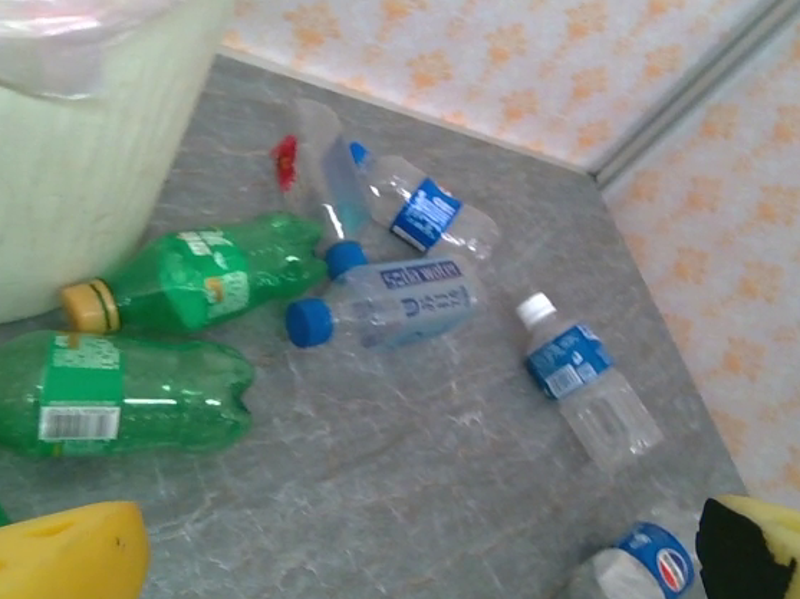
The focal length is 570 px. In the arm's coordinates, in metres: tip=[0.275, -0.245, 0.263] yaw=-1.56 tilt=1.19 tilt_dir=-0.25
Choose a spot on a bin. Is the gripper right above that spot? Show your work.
Bin: at (59, 163)
Spot straight below the gripper: below the picture
Offset right in the picture ≈ -0.098 m
Offset up in the picture ≈ 0.158 m
Picture right, in the arm's axes = (cos(yaw), sin(yaw)) = (cos(-1.56), sin(-1.56)) = (0.011, -1.000)
Picture up, in the arm's axes = (-sin(yaw), cos(yaw)) = (1.000, 0.011)
Move = offset right × picture right + offset up × picture up = -0.098 × (0.011, -1.000) + 0.158 × (1.000, 0.011) = (0.157, 0.100) m
Goal = tip + move = (0.275, -0.245) + (0.157, 0.100) = (0.432, -0.145) m
Distance to move = √(0.157² + 0.100²) = 0.186 m
Lined up (within 0.02 m)? 0.186 ≥ 0.02, so no
